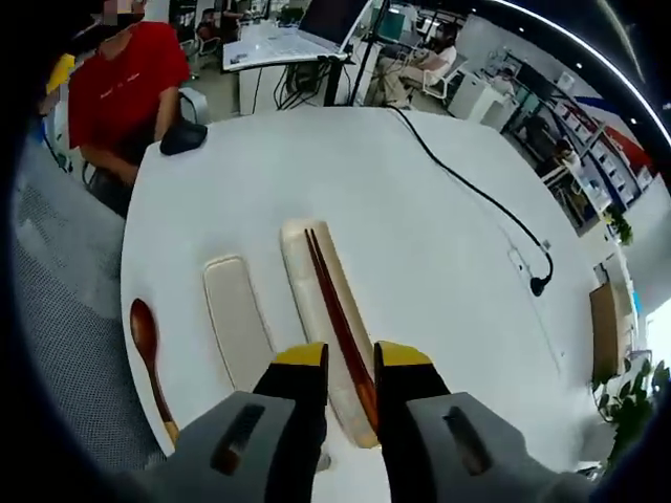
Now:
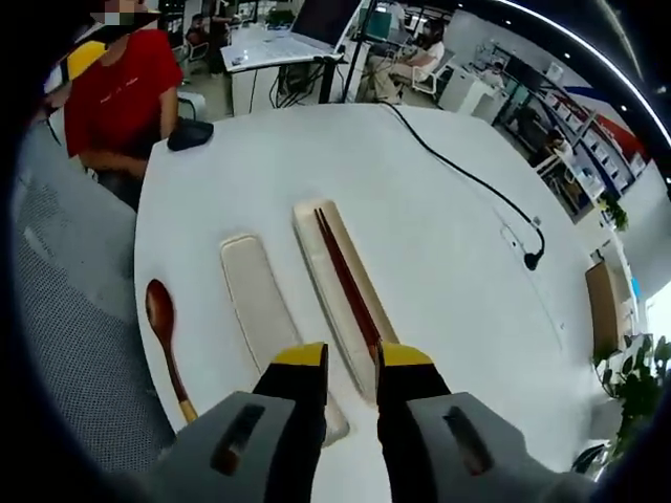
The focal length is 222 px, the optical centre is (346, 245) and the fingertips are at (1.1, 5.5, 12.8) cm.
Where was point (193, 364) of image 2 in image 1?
[177, 383]
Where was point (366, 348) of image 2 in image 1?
[351, 382]
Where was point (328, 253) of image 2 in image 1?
[317, 278]
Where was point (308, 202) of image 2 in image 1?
[299, 222]
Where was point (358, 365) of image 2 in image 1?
[341, 400]
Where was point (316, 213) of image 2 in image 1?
[306, 234]
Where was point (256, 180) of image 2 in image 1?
[246, 192]
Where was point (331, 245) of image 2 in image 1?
[321, 270]
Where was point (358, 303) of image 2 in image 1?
[344, 333]
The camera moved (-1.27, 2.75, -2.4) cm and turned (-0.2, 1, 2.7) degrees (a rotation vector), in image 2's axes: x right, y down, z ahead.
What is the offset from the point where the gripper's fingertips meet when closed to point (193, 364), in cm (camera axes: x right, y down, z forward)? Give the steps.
In image 1: (177, 383)
Lens distortion: too large to triangulate
Estimated depth ≈ 16.0 cm
Right of the camera ≈ -15.5 cm
Down from the camera ≈ 12.1 cm
Offset = (right, down, depth) - fingertips = (-15.5, 12.1, 16.0) - (1.1, 5.5, 12.8) = (-16.6, 6.6, 3.2) cm
Between the fingers? no
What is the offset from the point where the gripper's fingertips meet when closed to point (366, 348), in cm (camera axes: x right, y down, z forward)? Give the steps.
In image 1: (351, 382)
Lens distortion: too large to triangulate
Estimated depth ≈ 20.7 cm
Right of the camera ≈ 2.0 cm
Down from the camera ≈ 10.4 cm
Offset = (right, down, depth) - fingertips = (2.0, 10.4, 20.7) - (1.1, 5.5, 12.8) = (0.9, 4.9, 7.9) cm
Between the fingers? no
